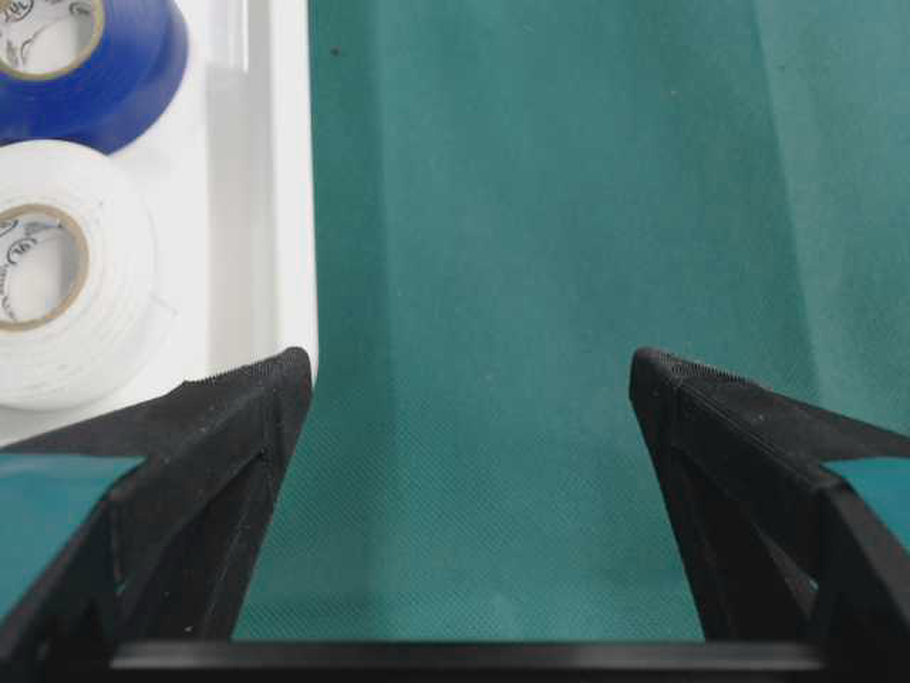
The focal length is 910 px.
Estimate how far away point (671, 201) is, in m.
0.261
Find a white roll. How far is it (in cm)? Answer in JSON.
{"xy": [83, 312], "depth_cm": 24.5}
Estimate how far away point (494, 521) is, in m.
0.241
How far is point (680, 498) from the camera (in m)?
0.137
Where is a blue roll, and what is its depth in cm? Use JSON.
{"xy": [100, 103], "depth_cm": 26.1}
